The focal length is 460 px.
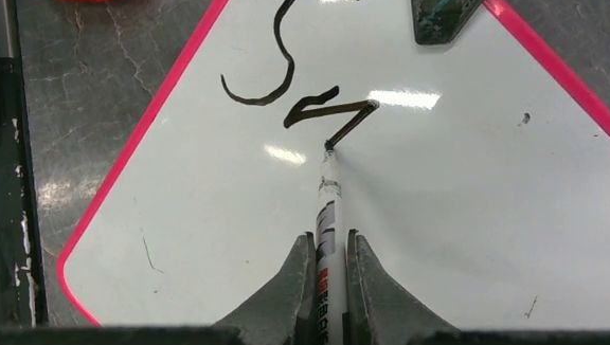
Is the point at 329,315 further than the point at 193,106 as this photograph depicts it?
No

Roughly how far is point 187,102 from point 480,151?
133mm

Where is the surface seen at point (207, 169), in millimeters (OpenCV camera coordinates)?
(-47, -1, 226)

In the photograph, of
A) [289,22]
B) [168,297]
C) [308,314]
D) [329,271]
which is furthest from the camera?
[168,297]

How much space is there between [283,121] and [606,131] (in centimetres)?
12.5

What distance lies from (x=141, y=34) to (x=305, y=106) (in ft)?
0.754

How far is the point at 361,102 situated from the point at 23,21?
307 mm

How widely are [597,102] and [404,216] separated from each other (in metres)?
0.084

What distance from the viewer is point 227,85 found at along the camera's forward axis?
0.208m

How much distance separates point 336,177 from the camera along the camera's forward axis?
17.1 cm

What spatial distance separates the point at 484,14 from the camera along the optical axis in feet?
0.514

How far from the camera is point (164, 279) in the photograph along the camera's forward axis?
10.17 inches

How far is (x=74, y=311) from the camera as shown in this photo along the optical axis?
0.327 meters

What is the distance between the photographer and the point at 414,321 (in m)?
0.075

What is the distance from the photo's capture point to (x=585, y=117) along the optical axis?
0.153m

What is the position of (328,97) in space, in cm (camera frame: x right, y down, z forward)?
(1.0, -3.1, 19.0)

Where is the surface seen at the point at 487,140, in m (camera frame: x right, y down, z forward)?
(0.069, -0.012, 0.169)

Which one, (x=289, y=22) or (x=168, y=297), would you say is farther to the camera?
(x=168, y=297)

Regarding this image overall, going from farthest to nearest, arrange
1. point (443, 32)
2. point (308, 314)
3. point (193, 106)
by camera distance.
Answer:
1. point (193, 106)
2. point (443, 32)
3. point (308, 314)

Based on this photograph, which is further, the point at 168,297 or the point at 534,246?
the point at 168,297

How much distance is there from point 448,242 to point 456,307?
0.102 feet

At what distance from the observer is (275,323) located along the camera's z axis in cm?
7.6

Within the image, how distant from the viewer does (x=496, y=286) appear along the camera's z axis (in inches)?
7.25
